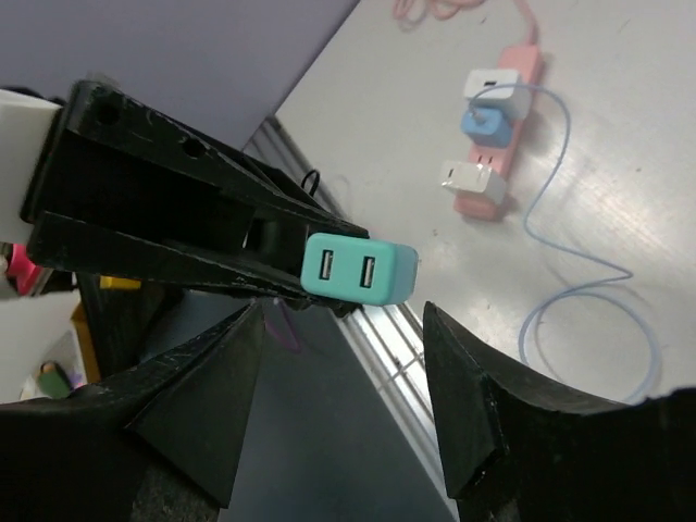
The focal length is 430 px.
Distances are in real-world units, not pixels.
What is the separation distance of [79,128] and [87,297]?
1018mm

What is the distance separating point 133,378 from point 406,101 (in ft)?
1.912

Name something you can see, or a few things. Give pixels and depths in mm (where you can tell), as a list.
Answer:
- white adapter [493, 81]: 437 mm
- block [359, 269]: 171 mm
- pink socket strip [491, 158]
- wire [545, 305]

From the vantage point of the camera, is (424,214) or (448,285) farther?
(424,214)

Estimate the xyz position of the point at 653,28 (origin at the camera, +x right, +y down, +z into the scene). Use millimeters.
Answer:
(302, -235, 432)

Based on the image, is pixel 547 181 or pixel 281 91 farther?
pixel 281 91

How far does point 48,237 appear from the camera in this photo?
16.1 cm

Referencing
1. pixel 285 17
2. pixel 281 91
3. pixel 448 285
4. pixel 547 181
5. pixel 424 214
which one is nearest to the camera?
pixel 547 181

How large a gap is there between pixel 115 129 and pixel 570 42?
1.636 feet

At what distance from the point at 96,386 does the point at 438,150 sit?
531 millimetres

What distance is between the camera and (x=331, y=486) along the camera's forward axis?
0.567m

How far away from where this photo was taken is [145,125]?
16.9cm

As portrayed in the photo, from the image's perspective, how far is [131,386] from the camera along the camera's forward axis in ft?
0.251

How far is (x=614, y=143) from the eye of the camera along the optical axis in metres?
0.436

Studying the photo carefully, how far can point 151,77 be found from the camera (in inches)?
24.31

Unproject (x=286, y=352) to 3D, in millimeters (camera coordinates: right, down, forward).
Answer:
(-107, 143, 650)

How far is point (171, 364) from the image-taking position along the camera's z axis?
0.090m

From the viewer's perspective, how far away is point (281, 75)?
0.721m
